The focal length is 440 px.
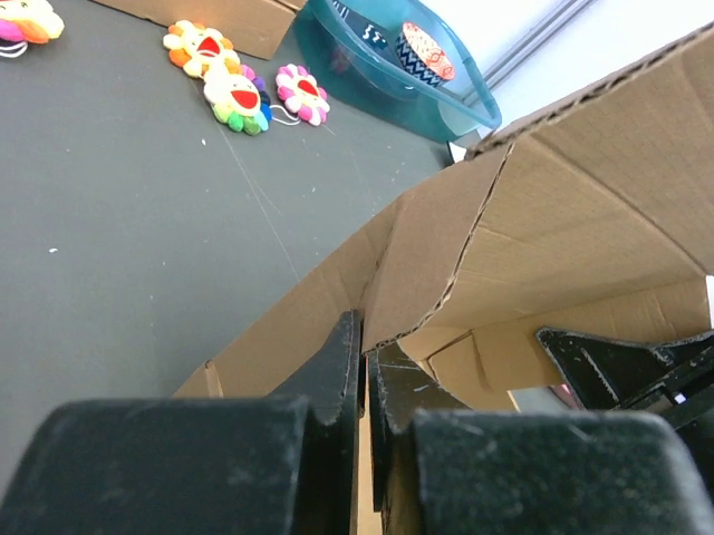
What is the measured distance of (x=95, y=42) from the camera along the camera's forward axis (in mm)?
347

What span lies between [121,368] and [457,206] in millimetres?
227

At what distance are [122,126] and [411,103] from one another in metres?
0.370

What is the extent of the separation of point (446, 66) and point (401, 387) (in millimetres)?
746

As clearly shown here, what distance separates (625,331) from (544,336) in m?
0.055

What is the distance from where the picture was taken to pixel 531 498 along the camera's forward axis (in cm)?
2.9

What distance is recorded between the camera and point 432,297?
104mm

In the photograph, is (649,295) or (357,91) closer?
(649,295)

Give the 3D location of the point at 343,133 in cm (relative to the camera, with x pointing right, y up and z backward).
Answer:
(-2.4, 16.3, -52.6)

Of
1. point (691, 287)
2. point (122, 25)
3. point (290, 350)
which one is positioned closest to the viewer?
point (290, 350)

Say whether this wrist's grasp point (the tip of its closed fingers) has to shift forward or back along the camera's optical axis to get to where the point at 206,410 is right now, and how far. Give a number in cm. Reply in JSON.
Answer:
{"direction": "back", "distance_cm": 11.5}

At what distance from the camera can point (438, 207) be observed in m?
0.115

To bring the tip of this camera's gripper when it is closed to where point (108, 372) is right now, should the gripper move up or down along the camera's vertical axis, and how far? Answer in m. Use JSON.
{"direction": "down", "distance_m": 0.040}

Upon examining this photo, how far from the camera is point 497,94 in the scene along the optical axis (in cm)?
89.6

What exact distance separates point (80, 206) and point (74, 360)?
0.335 ft

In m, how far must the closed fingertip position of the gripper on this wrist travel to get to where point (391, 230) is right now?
0.034

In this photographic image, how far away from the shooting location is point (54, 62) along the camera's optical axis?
0.314 m

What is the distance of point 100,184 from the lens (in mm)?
294

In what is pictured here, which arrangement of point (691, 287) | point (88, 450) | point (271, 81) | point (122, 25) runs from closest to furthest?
point (88, 450) → point (691, 287) → point (122, 25) → point (271, 81)

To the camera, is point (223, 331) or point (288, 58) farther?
point (288, 58)

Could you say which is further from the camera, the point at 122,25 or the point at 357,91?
the point at 357,91

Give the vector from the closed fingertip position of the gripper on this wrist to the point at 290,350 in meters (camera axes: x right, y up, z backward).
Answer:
(-0.030, -0.014, -0.029)

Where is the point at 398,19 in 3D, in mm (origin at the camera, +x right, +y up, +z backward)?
(59, 409, -710)

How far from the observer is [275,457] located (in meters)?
0.032

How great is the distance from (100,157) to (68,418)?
32.7cm

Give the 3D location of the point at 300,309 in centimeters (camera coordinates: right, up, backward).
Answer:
(-2.5, -1.6, -17.4)

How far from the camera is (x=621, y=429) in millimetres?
32
